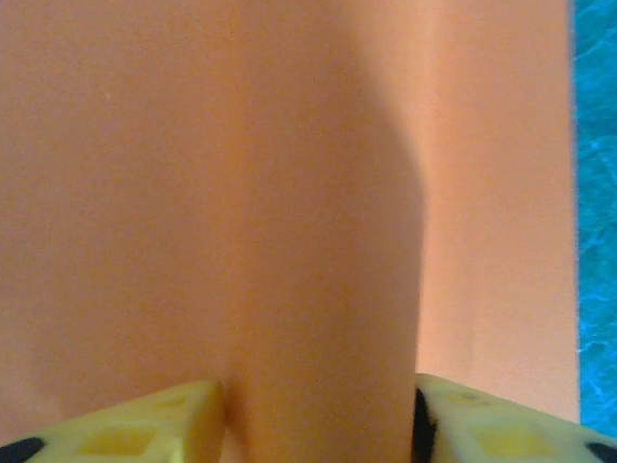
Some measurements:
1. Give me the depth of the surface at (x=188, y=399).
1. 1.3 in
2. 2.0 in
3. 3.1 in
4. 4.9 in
3.
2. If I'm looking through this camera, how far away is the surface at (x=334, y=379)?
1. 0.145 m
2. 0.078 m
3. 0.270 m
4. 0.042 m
2.
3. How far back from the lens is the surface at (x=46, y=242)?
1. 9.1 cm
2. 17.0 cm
1.
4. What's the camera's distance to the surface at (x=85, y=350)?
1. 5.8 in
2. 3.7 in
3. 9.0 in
2.
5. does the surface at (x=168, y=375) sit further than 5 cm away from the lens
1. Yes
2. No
1.
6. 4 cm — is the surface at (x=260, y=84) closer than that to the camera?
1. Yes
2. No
2.
